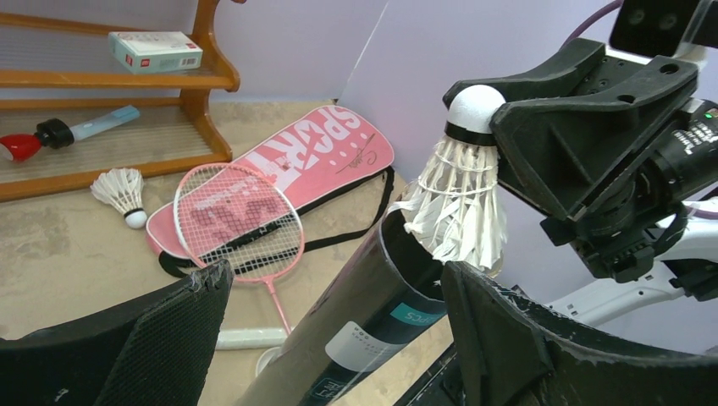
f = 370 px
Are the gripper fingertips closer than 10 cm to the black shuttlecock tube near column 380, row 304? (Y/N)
Y
